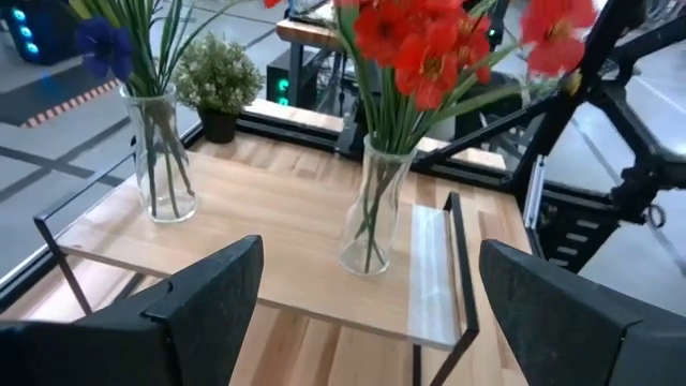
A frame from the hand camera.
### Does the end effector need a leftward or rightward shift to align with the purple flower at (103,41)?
Left.

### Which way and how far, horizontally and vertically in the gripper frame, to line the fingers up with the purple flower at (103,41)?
Left: 16.0 centimeters; up: 7.3 centimeters.

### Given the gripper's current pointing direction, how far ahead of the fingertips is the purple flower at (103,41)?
Approximately 13.5 centimeters.

